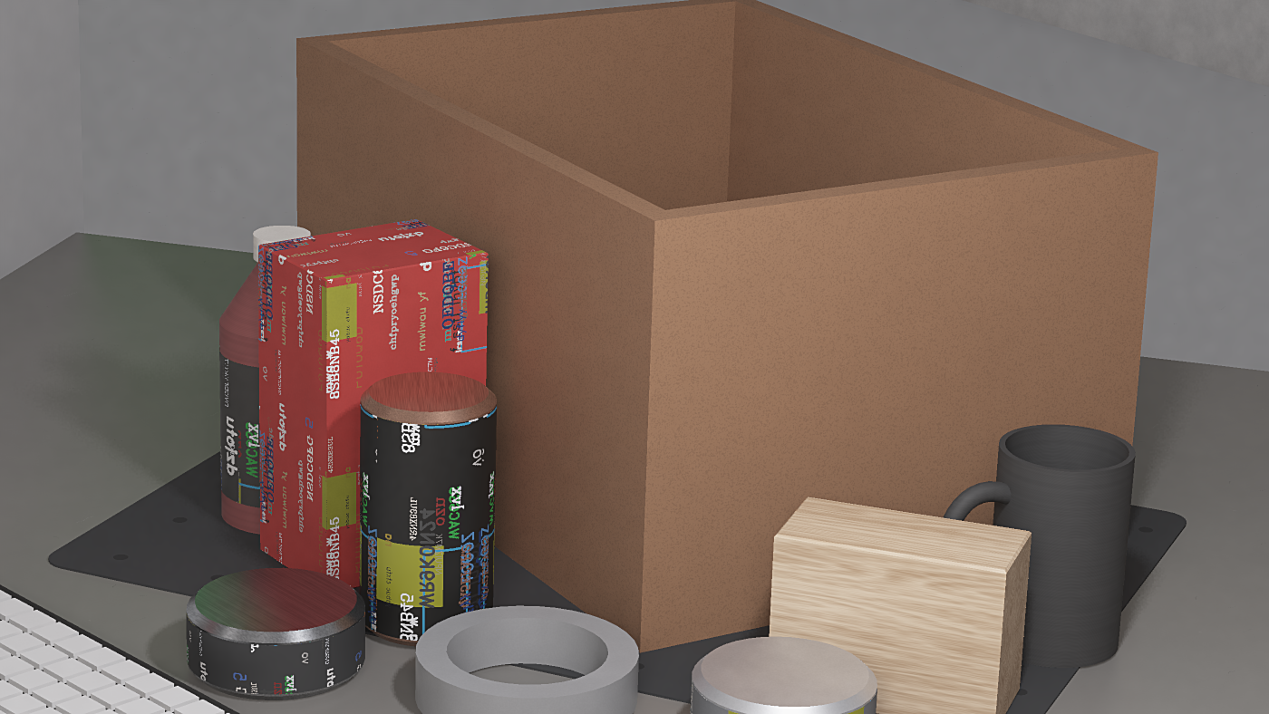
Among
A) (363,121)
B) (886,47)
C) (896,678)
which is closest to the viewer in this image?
(896,678)

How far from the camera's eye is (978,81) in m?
5.47

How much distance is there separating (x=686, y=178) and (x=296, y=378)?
43.0 centimetres

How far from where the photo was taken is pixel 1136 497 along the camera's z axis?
1.76 metres

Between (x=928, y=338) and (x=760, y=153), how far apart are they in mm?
372

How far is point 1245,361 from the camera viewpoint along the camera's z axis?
407.9cm

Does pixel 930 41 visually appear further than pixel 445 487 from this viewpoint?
Yes

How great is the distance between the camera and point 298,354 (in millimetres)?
1575

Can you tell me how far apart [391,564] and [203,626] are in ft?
0.33

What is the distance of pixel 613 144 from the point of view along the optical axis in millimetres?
1906

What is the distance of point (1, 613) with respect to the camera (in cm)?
152.0

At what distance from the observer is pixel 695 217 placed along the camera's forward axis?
1478 mm

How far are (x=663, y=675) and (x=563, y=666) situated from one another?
0.05 m

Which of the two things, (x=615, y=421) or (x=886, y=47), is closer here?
(x=615, y=421)

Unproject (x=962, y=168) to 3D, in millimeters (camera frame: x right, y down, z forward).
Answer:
(181, -104, 1740)

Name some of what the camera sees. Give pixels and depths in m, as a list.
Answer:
- mug (1068, 535): 1.514 m

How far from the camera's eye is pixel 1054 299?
1.61 m

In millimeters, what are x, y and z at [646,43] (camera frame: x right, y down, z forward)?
(7, -189, 1896)
